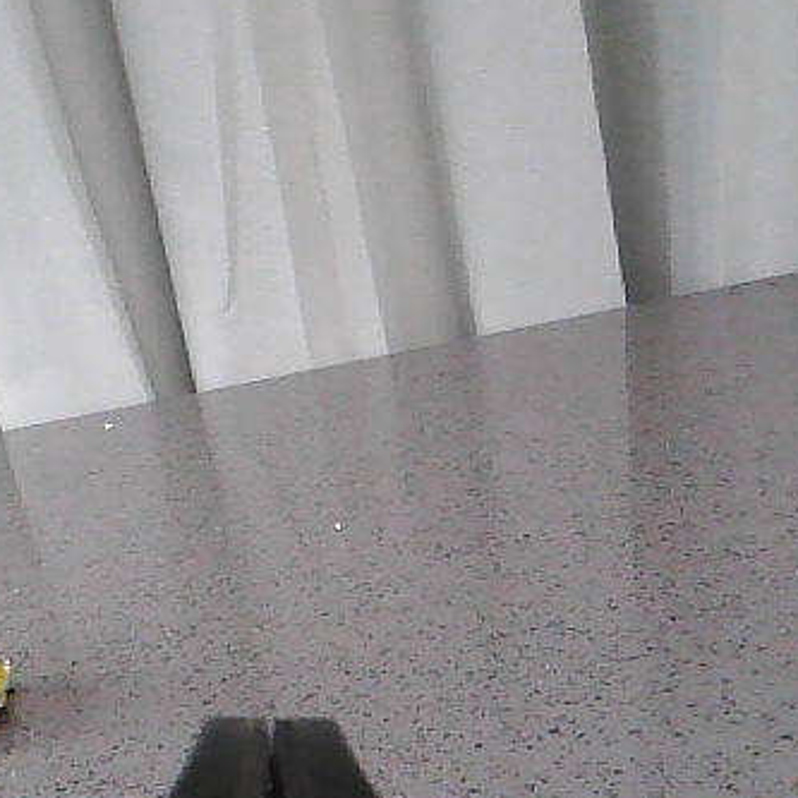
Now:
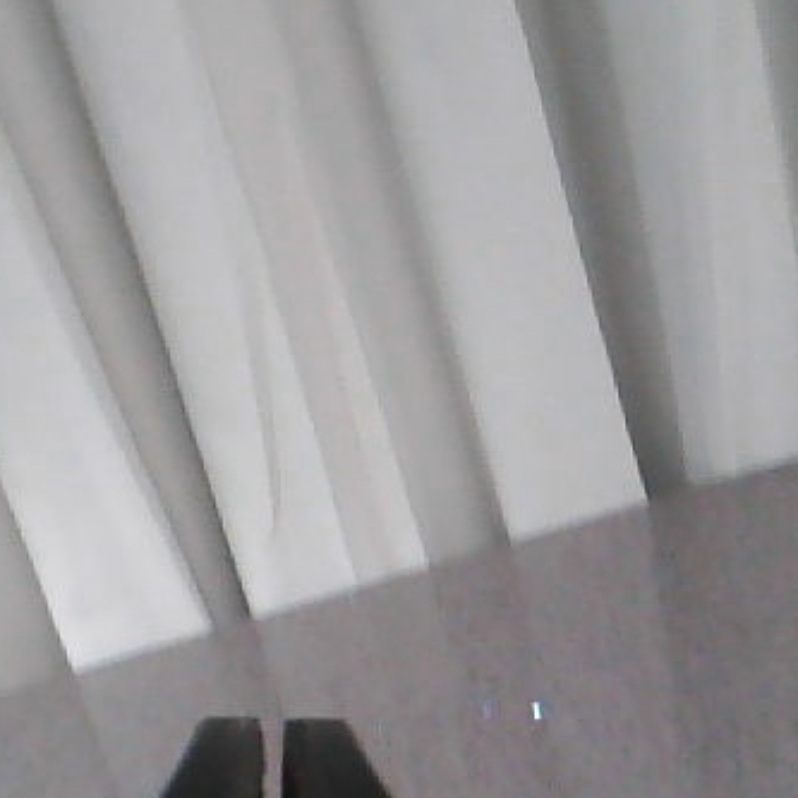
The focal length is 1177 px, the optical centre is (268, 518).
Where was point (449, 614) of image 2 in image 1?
[404, 392]
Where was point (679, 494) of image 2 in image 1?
[662, 302]
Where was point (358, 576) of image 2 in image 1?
[313, 357]
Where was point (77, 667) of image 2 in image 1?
[5, 424]
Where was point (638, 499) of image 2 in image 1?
[618, 306]
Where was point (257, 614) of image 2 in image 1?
[201, 386]
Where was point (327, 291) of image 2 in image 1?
[311, 29]
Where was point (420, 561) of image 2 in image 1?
[380, 350]
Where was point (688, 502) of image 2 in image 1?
[671, 307]
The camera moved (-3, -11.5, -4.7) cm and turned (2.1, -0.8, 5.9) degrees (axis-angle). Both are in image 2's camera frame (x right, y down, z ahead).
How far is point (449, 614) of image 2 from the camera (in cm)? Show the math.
Match in image 1: (404, 392)
Lens distortion: small
Corrected for the turn = (404, 392) rotated by (-2.1, 0.8, -5.9) degrees = (409, 421)
Disparity in y = 421 - 614 = -193 px
Pixels from centre = 421 - 518 = -97 px
Depth = (focal length × move down - pixels from centre × move ahead) / disparity = (1177 × (-11.5) - (-97) × (-4.7)) / (-193) = (-13535.5 - 455.9) / (-193) = -13991.4 / (-193) = 72.5 cm
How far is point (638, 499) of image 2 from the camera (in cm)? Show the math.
Match in image 1: (618, 306)
Lens distortion: small
Corrected for the turn = (618, 306) rotated by (-2.1, 0.8, -5.9) degrees = (612, 314)
Disparity in y = 314 - 499 = -185 px
Pixels from centre = 314 - 518 = -204 px
Depth = (focal length × move down - pixels from centre × move ahead) / disparity = (1177 × (-11.5) - (-204) × (-4.7)) / (-185) = (-13535.5 - 958.8) / (-185) = -14494.3 / (-185) = 78.3 cm
